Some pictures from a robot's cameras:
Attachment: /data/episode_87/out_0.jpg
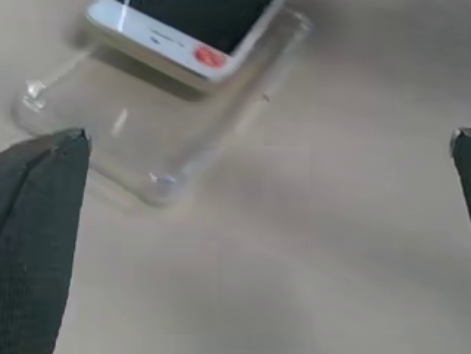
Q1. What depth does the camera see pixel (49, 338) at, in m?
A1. The depth is 0.081 meters.

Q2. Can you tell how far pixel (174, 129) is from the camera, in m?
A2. The depth is 0.185 meters.

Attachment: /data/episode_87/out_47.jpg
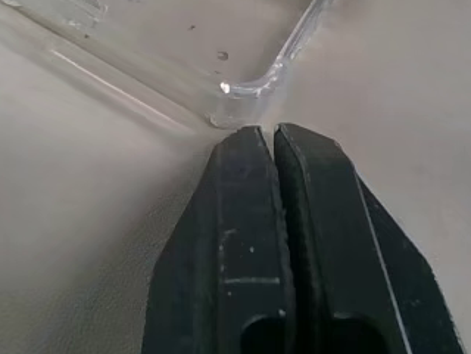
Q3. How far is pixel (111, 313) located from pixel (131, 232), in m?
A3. Roughly 0.013 meters in a straight line.

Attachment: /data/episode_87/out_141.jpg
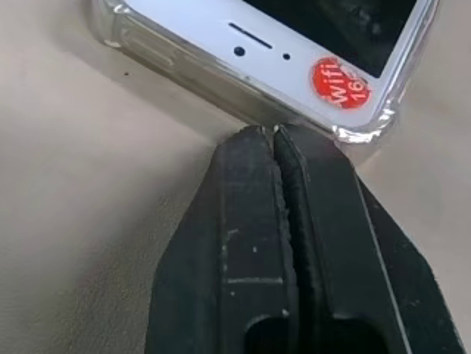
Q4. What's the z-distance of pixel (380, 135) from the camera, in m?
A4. About 0.106 meters from the camera.

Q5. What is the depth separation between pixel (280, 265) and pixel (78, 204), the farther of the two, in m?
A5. Something like 0.031 meters.

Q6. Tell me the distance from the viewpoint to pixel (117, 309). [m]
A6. Around 0.089 meters.

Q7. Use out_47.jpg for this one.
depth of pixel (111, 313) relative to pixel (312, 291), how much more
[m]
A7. by 0.025 meters

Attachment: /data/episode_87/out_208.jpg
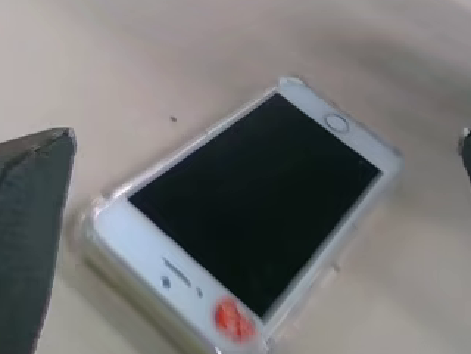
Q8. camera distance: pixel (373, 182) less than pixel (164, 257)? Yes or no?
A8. no

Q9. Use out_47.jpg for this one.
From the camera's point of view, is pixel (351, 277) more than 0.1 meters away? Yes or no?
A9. no

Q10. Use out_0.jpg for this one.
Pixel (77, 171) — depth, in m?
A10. It's roughly 0.097 meters from the lens.

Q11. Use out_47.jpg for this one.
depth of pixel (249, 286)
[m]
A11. That's 0.062 meters.

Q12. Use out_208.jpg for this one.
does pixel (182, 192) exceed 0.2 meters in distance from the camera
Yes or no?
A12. no

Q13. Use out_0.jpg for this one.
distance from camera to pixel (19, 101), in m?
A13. About 0.171 meters from the camera.

